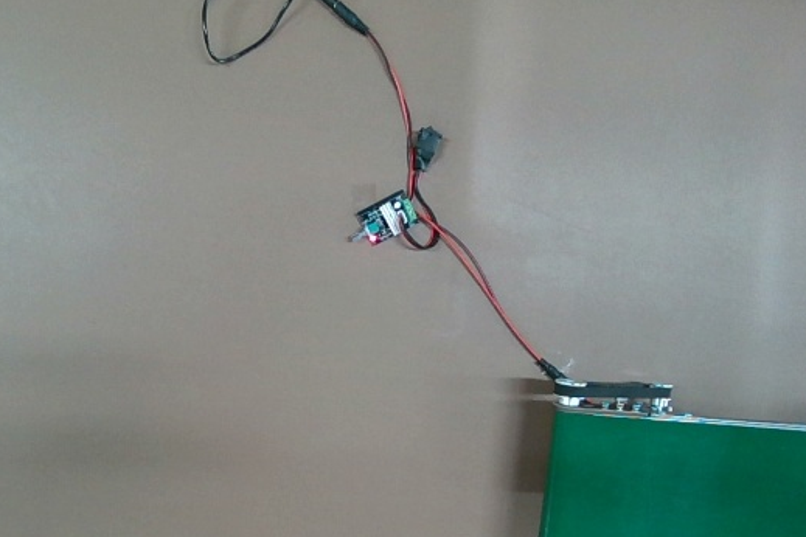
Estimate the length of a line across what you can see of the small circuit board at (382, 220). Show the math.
Real span ~ 6.4 cm
Opposite edges: (351, 236), (413, 206)
Apparent span = sqrt((413 - 351)**2 + (236 - 206)**2) = 69 px
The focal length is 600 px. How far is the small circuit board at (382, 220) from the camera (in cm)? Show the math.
Depth = focal length * real span / apparent span = 600 * 6.4 / 69 = 55.7 cm
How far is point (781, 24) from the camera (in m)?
0.559
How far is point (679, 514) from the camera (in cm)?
54.5
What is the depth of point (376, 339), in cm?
58.9
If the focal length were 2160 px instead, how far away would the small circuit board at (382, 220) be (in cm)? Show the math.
Depth = focal length * real span / apparent span = 2160 * 6.4 / 69 = 200.3 cm
